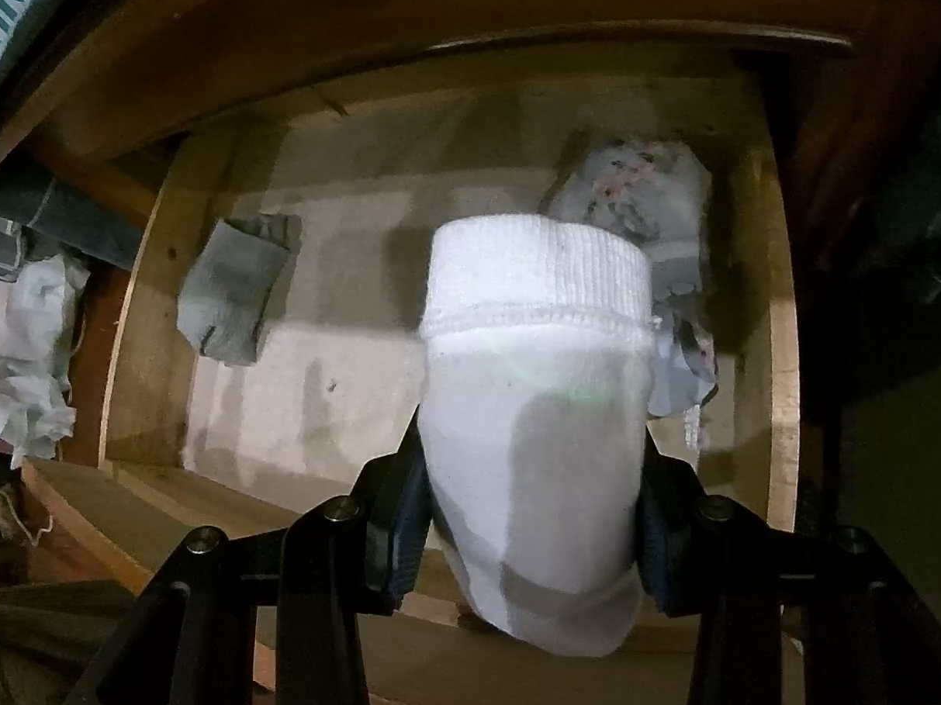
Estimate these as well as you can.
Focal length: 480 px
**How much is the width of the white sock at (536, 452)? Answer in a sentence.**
The white sock at (536, 452) measures 4.7cm across.

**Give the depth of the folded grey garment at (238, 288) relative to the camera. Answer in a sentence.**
From the viewpoint of this photo, the folded grey garment at (238, 288) is 25.4cm away.

